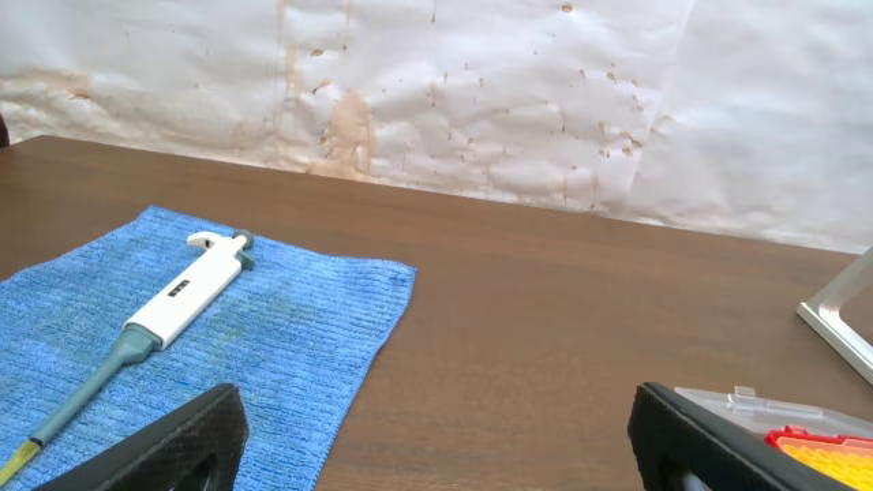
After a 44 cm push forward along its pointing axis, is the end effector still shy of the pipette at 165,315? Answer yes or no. no
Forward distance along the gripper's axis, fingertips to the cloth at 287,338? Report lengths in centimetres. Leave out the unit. 19.2
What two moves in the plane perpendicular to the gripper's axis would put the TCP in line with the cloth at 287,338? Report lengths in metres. left by 0.119, then down by 0.139
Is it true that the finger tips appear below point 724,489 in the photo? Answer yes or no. no
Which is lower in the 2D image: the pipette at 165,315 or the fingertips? the fingertips
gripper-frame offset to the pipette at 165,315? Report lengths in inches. left by 7.9, then down by 4.4, then forward by 7.0
